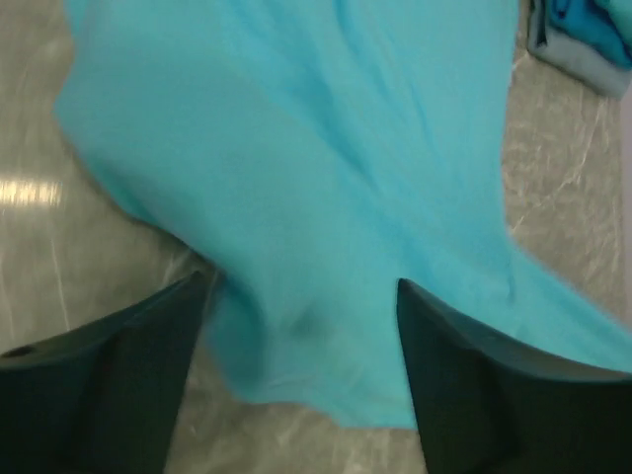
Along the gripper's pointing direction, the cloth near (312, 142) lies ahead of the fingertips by 14.6 centimeters.
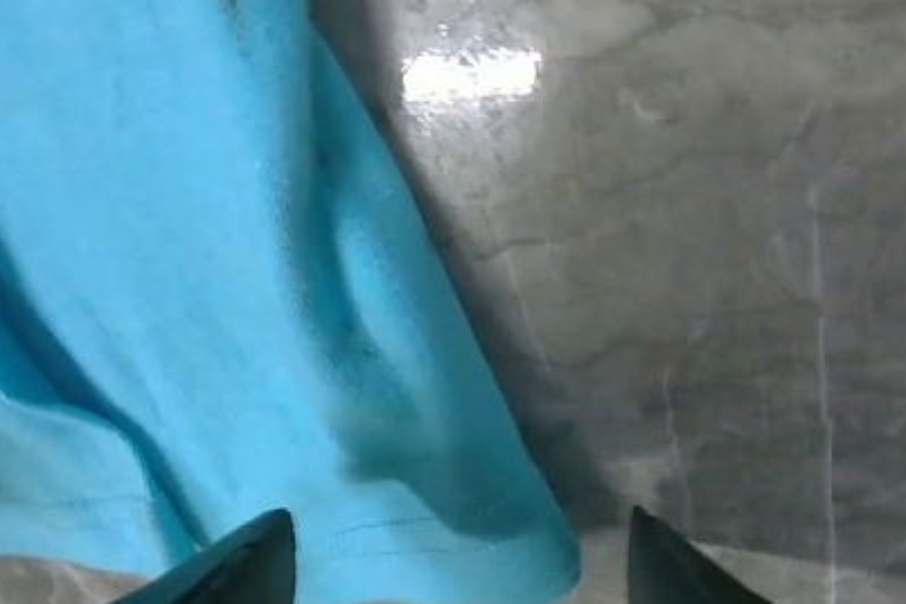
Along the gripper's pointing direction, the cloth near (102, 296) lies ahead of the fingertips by 4.2 centimeters.
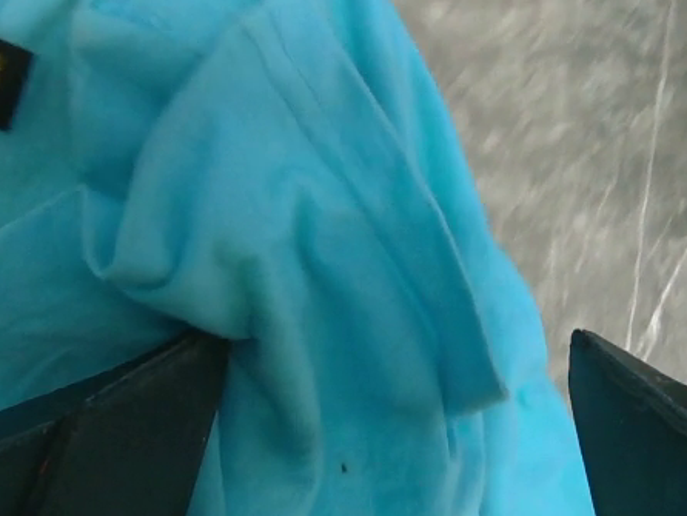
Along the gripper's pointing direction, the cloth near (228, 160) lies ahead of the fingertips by 1.9 centimeters.
